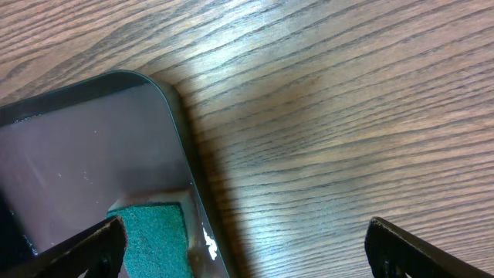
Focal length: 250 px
(1) What is the fingertip distance to the rough green sponge seen at 155,259?
Solution: 11.1 cm
